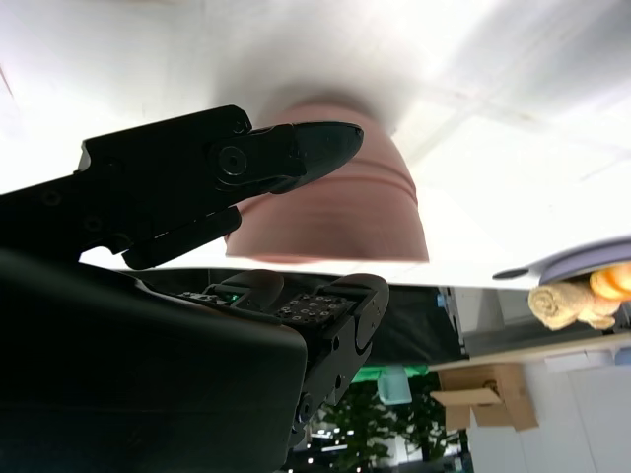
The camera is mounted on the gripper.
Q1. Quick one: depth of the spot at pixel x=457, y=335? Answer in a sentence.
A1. Along the camera's viewing axis, the spot at pixel x=457, y=335 is 1.076 m out.

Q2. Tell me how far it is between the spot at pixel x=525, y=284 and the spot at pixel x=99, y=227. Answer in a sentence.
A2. As the crow flies, the spot at pixel x=525, y=284 to the spot at pixel x=99, y=227 is 0.830 m.

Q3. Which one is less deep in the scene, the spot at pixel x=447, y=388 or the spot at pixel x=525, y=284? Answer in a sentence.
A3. Weighing the spot at pixel x=447, y=388 against the spot at pixel x=525, y=284 for camera distance, the nearer is the spot at pixel x=525, y=284.

